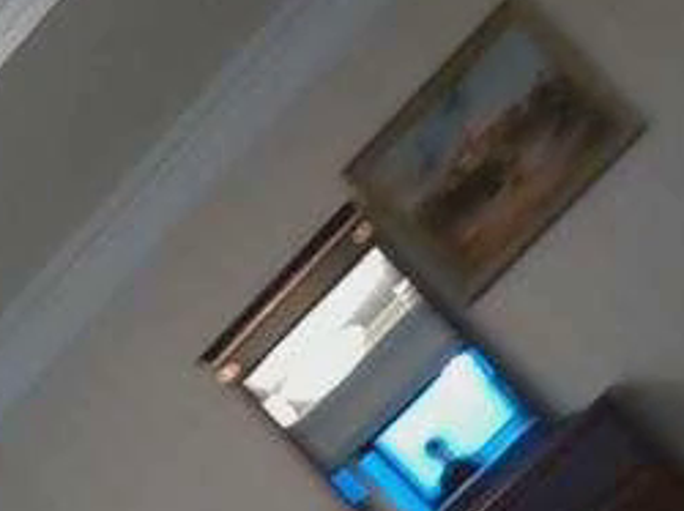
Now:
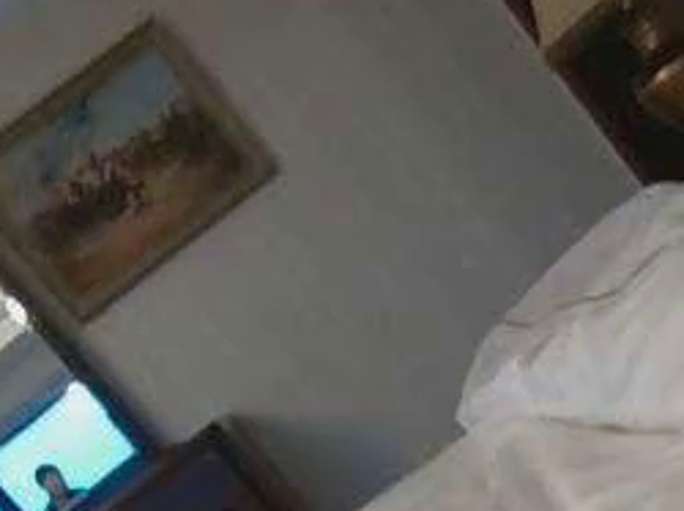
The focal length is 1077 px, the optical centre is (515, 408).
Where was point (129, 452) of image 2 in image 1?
[524, 426]
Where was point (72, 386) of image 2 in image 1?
[455, 362]
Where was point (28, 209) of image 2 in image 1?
[414, 197]
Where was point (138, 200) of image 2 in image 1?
[513, 175]
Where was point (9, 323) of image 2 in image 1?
[394, 306]
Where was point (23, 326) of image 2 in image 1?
[408, 308]
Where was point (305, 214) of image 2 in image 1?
[677, 170]
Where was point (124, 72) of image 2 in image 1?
[490, 52]
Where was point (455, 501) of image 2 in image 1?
out of view
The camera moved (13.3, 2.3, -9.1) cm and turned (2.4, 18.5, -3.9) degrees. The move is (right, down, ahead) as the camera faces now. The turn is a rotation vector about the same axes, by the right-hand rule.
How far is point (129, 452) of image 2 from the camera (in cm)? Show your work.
In image 1: (524, 426)
Lens distortion: small
Corrected for the turn = (524, 426) rotated by (-2.4, -18.5, 3.9) degrees = (162, 462)
Disparity in x = 162 - 129 = 33 px
Pixels from centre = 162 - 515 = -353 px
Depth = (focal length · move right - pixels from centre · move ahead) / disparity = (1077 · 13.3 - (-353) · (-9.1)) / 33 = (14324.1 - 3212.3) / 33 = 11111.8 / 33 = 336.7 cm
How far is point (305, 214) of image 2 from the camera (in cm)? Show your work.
In image 1: (677, 170)
Lens distortion: small
Corrected for the turn = (677, 170) rotated by (-2.4, -18.5, 3.9) degrees = (341, 216)
Disparity in x = 341 - 305 = 36 px
Pixels from centre = 341 - 515 = -174 px
Depth = (focal length · move right - pixels from centre · move ahead) / disparity = (1077 · 13.3 - (-174) · (-9.1)) / 36 = (14324.1 - 1583.4) / 36 = 12740.7 / 36 = 353.9 cm
